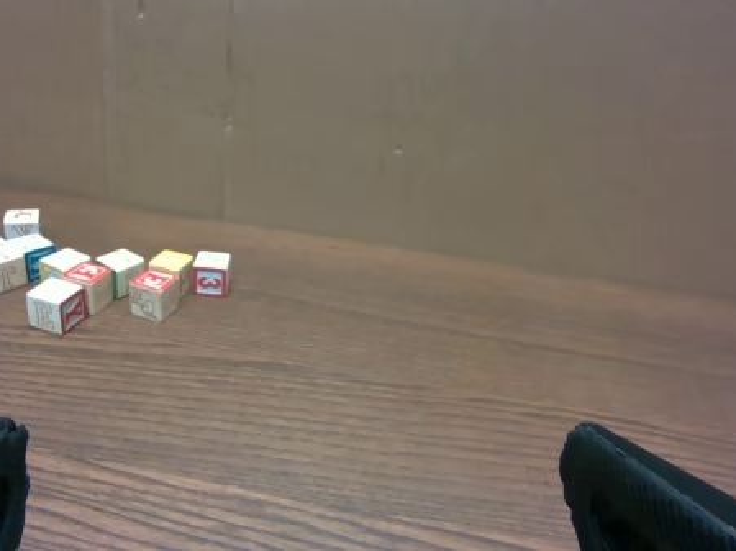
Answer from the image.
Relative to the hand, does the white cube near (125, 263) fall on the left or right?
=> left
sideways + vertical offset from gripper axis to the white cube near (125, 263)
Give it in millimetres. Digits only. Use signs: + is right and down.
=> -160, 126
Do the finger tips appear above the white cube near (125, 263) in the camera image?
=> no
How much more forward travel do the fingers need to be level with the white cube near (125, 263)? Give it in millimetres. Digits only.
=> 340
